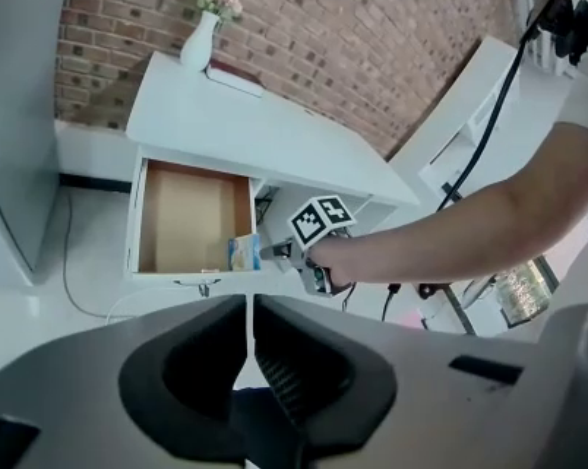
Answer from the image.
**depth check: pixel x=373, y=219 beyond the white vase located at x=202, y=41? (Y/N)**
Y

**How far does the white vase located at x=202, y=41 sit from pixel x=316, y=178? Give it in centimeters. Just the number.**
63.3

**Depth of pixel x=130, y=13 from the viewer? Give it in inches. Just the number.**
15.8

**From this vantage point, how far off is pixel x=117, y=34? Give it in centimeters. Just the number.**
43.6

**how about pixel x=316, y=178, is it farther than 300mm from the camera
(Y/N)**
Y

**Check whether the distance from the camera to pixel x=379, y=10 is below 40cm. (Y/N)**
N

